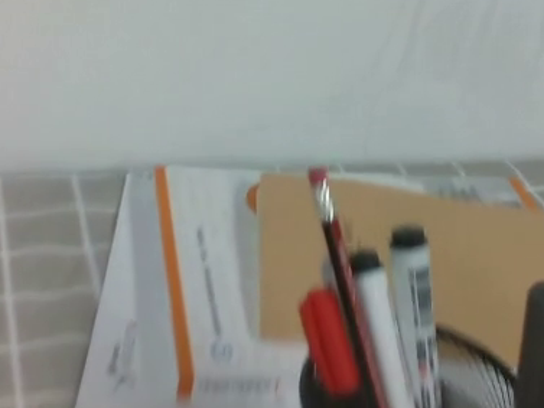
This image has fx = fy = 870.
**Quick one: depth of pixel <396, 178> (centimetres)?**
65.8 cm

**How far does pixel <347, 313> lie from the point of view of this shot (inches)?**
13.0 in

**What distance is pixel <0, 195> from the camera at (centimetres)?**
58.0 cm

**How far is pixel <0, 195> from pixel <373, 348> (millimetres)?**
339 mm

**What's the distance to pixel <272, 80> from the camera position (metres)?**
0.596 m

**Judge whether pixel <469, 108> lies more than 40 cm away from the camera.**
yes

